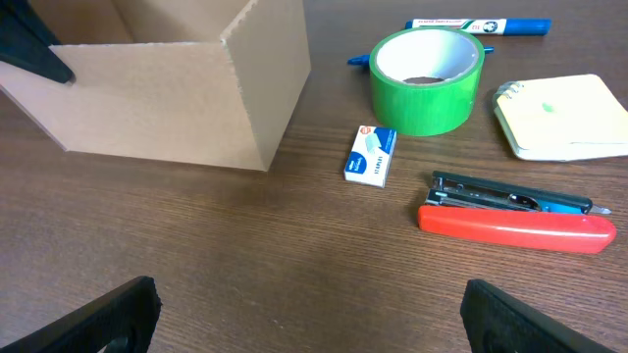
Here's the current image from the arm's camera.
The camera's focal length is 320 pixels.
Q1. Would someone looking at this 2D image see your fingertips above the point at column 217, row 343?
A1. yes

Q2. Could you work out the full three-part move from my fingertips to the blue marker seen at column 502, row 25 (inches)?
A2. right: 7.7 / up: 3.0 / forward: 11.4

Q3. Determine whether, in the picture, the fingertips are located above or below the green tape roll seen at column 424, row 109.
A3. below

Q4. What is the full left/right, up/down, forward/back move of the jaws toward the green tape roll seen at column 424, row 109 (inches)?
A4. right: 3.5 / up: 0.6 / forward: 7.1

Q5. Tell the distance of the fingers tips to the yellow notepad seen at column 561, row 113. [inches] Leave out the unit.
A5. 9.9

